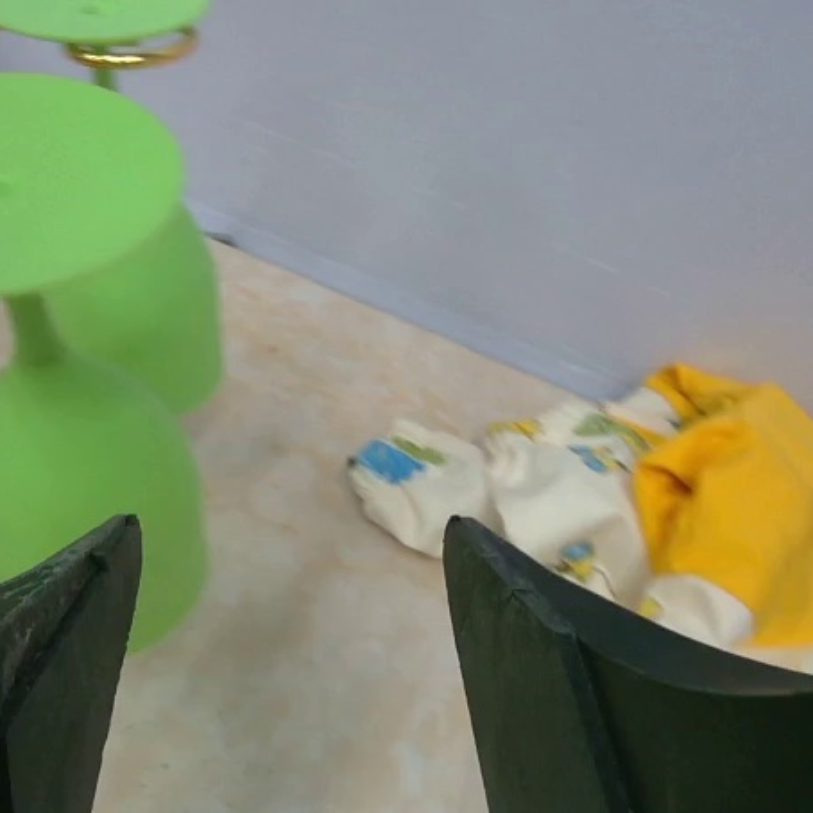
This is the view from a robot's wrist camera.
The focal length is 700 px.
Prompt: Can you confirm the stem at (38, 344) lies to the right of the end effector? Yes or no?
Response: No.

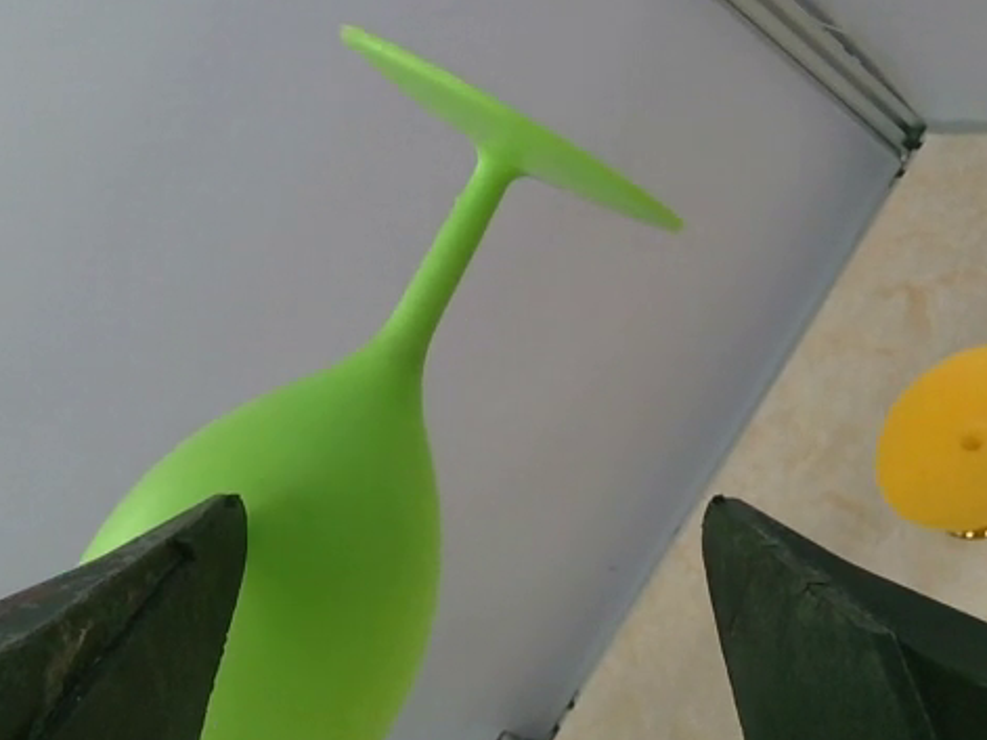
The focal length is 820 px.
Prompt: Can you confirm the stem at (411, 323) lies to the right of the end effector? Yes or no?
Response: No.

